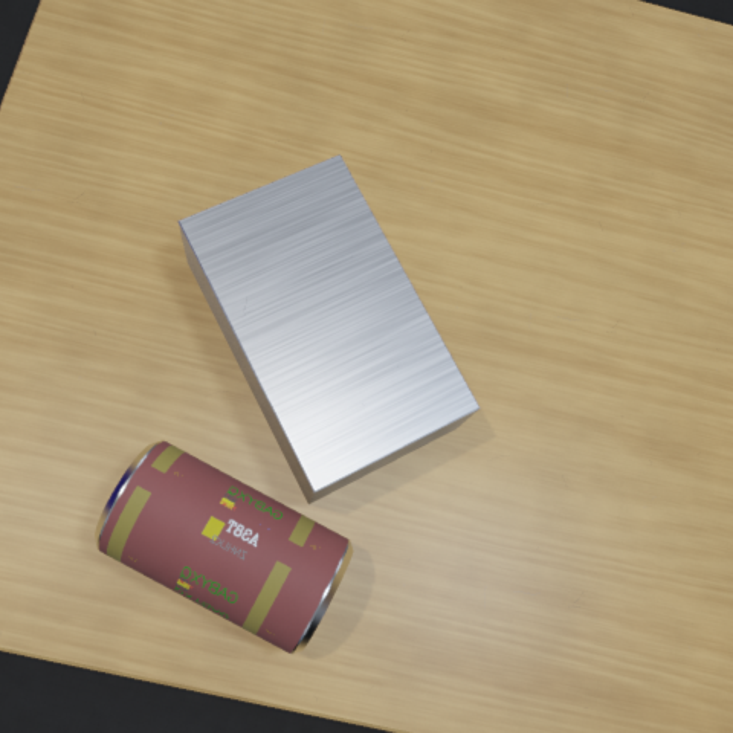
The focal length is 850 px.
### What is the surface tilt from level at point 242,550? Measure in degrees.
1

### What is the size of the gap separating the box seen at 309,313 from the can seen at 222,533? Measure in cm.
1.0

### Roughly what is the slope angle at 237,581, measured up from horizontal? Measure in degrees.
24

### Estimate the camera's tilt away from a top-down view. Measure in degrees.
16

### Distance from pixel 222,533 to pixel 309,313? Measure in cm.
12.5

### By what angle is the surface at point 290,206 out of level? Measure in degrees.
0

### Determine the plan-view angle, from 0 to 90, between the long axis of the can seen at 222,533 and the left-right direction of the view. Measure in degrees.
27

